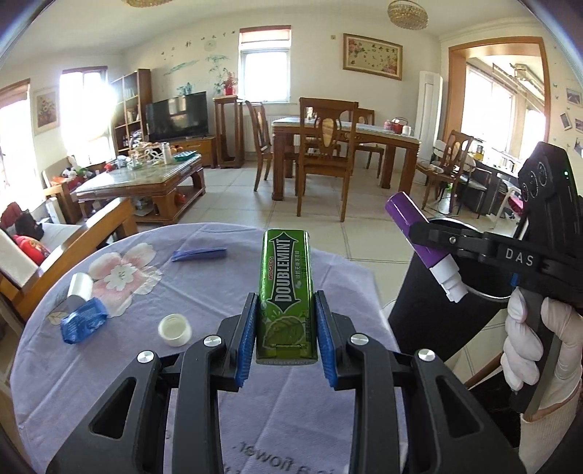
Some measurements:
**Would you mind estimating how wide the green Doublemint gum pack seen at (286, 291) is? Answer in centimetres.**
Approx. 2.6 centimetres

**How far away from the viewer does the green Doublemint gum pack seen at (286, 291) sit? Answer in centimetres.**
Approx. 10.2 centimetres

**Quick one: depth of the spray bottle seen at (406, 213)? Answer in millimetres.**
Approx. 163 millimetres

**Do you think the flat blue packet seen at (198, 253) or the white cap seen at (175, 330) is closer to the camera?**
The white cap

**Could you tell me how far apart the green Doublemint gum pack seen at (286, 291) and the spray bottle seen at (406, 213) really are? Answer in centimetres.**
Approx. 12.4 centimetres

